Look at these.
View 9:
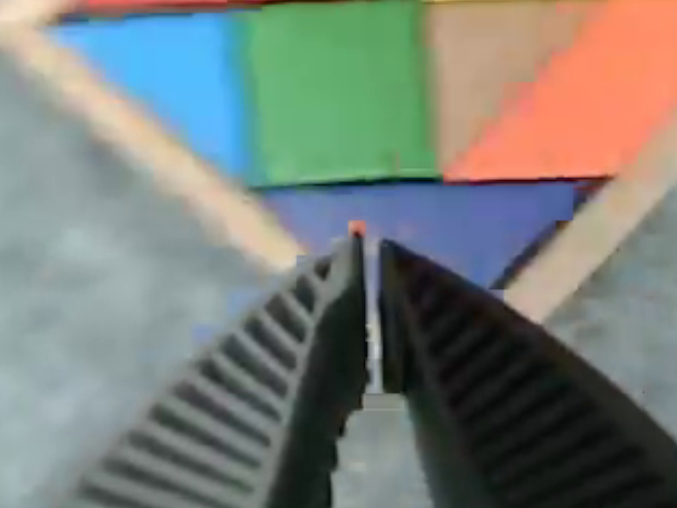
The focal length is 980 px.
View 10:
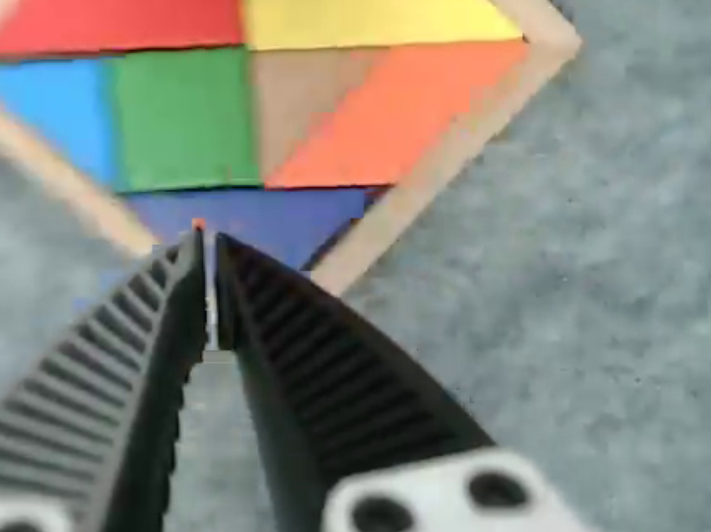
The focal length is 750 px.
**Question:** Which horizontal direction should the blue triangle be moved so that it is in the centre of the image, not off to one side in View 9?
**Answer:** right

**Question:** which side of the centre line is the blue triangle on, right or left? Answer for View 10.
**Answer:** left

